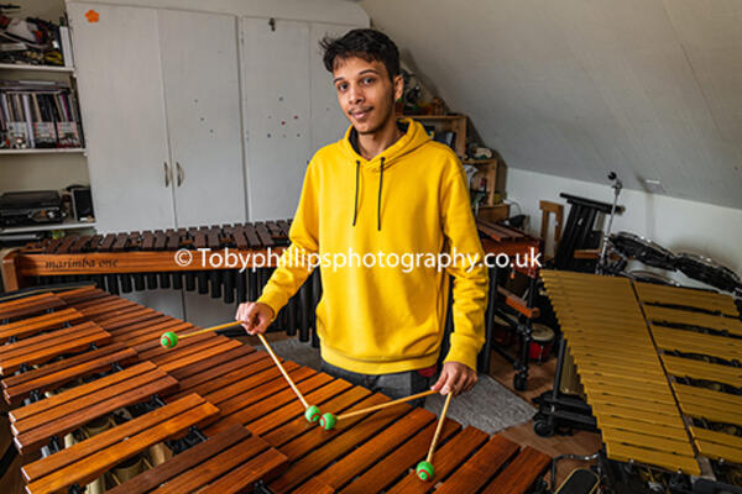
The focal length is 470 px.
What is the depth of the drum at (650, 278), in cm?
281.9
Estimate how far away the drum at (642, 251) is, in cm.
275.6
